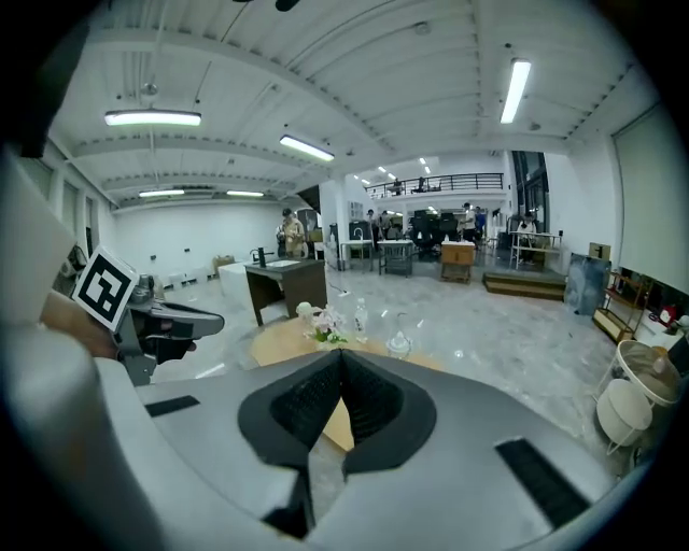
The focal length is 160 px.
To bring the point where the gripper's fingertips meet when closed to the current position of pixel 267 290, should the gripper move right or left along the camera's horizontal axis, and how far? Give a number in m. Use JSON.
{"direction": "left", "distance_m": 0.903}

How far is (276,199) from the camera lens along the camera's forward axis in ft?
17.80

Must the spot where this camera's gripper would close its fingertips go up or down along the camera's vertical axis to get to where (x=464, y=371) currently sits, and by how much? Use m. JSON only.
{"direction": "down", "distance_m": 0.694}

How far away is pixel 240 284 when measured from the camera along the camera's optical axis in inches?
87.62

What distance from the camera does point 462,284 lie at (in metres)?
2.61

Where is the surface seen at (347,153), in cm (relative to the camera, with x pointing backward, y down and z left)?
(-261.3, -218.6, -5.7)

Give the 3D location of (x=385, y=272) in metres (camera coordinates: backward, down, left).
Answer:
(-3.807, 0.028, -0.998)

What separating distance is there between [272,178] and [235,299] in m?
3.51

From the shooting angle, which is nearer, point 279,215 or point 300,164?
point 300,164

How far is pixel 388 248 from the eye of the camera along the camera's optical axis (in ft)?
11.85

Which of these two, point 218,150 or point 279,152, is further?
point 279,152

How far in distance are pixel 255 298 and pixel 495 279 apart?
374.6 centimetres

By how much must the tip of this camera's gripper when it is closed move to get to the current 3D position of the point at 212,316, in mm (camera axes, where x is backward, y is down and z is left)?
(-64, 5, 161)

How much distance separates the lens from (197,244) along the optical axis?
4106 millimetres

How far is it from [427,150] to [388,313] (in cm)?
329.4

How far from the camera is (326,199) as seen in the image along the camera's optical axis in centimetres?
460.3

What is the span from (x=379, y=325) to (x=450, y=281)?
6.846ft

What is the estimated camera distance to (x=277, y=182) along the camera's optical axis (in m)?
4.20

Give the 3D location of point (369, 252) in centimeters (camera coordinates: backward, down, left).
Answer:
(-417.1, -50.3, -66.7)

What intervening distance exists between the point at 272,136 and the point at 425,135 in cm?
276.4

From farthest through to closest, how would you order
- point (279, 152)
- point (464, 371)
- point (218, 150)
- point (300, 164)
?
point (300, 164)
point (279, 152)
point (218, 150)
point (464, 371)

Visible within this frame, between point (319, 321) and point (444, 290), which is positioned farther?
point (444, 290)

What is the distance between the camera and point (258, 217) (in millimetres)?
5285

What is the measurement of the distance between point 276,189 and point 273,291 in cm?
395.2

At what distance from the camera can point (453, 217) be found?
3.12 metres

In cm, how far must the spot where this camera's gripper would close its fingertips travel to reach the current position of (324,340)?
64.5

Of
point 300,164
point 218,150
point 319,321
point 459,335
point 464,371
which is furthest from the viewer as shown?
point 300,164
